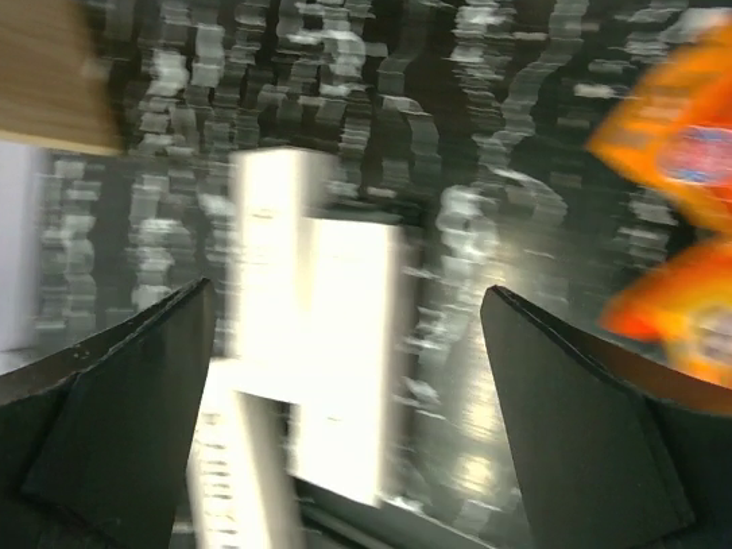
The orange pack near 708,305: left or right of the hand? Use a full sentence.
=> In this image, the orange pack near 708,305 sits on the gripper's right.
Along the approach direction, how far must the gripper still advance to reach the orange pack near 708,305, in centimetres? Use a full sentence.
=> In the gripper's forward direction, the gap from the tips to the orange pack near 708,305 measures 3.2 centimetres.
